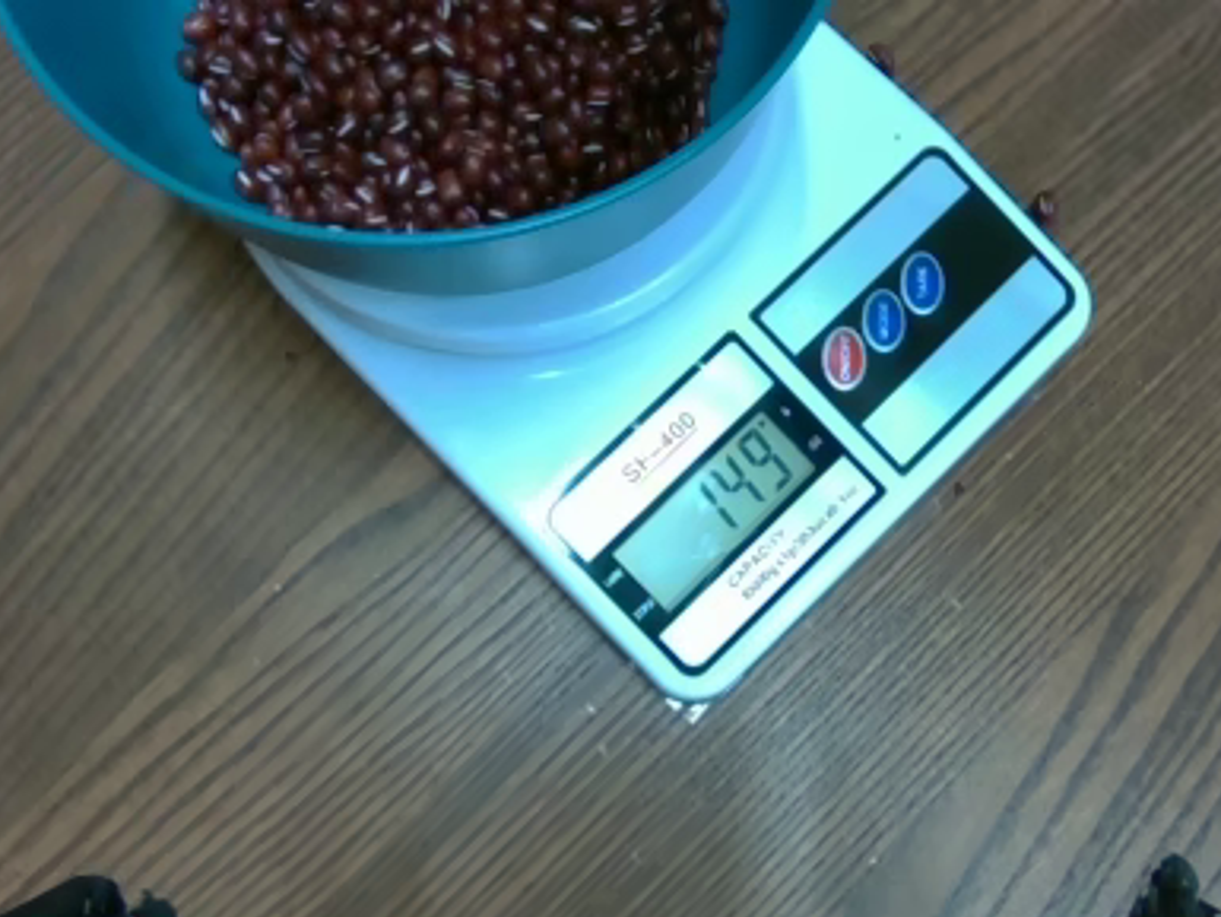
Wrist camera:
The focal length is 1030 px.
Along its longest axis, how long is the display? Answer in a sentence. -> Measured end to end, the display is approximately 5.2 centimetres.
